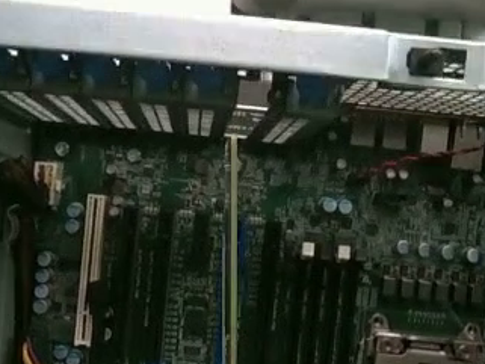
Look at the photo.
straight-line distance the spot at (316, 154) to the motherboard near (322, 245): 0.054 meters
the motherboard near (322, 245) distance from viewpoint: 0.334 meters
depth at the spot at (316, 154): 0.351 meters
farthest of the spot at (33, 231) and the spot at (44, 73): the spot at (33, 231)
camera-to-spot at (186, 275) distance: 0.342 meters
